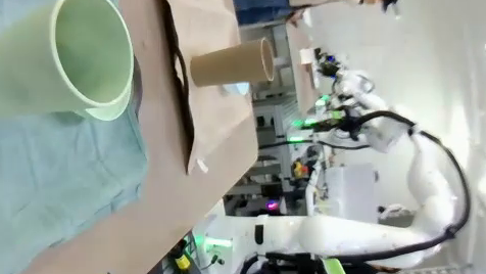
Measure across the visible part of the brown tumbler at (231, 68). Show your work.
Physical size ≈ 6.9 cm
Edge pixels: (229, 48), (233, 82)
Size in pixels = √((233 - 229)² + (82 - 48)²) = 34 px
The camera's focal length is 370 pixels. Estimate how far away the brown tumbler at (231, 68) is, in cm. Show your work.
Distance from the camera = focal length · physical size / size in pixels = 370 · 6.9 / 34 = 75.1 cm
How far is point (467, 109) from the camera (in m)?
3.337
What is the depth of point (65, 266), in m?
0.414
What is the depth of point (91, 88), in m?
0.291
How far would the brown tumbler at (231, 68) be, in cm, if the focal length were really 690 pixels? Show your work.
Distance from the camera = focal length · physical size / size in pixels = 690 · 6.9 / 34 = 140.0 cm
